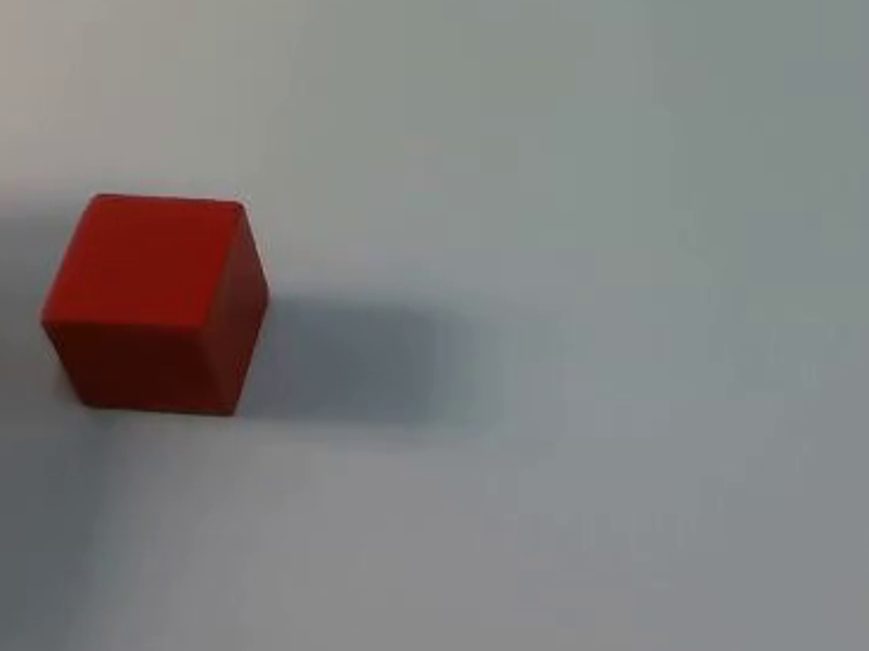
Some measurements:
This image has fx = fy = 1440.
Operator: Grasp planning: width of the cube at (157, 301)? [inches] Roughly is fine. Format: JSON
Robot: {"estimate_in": 3}
